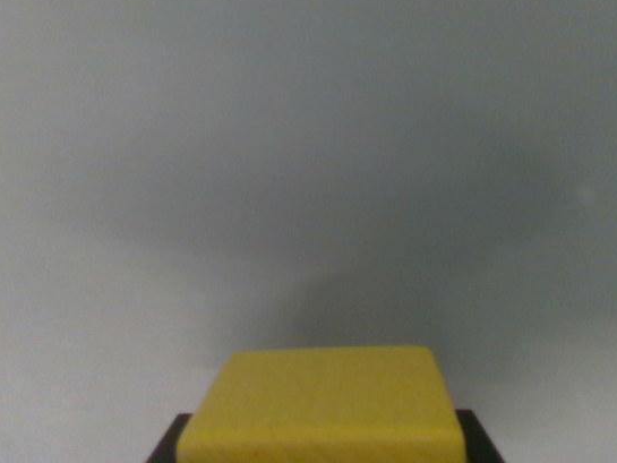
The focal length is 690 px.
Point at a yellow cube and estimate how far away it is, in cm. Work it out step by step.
Position in the image: (318, 405)
Opposite edges: (202, 404), (451, 404)
Size in pixels = 451 - 202 = 249 px
Physical size ≈ 4.3 cm
Depth = focal length · physical size / size in pixels = 690 · 4.3 / 249 = 11.9 cm
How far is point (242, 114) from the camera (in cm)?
16.5
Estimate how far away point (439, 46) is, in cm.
16.0
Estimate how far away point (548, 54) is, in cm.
15.9
